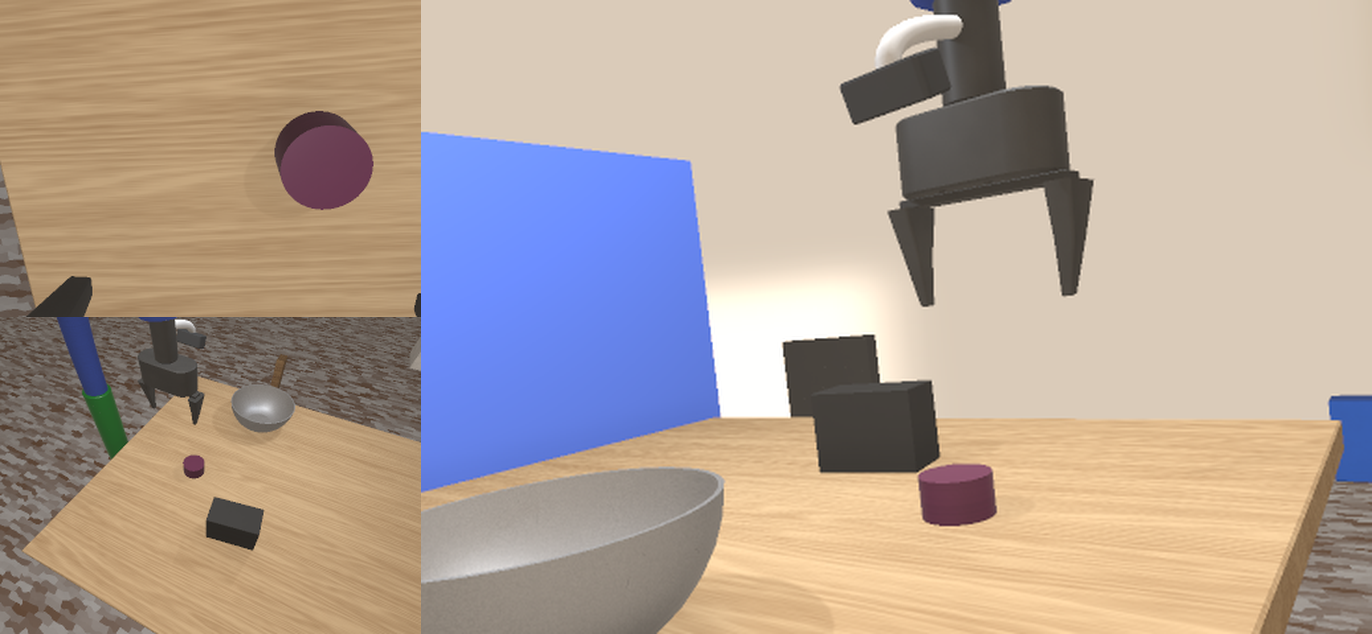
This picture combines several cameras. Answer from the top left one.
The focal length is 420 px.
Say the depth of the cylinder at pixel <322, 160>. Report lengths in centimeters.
About 24.3 centimeters.
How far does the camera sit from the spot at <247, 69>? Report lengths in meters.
About 0.254 meters.
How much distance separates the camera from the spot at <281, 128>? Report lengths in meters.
About 0.268 meters.
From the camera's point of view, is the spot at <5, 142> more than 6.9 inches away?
Yep.
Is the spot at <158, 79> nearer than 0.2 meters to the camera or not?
Nope.
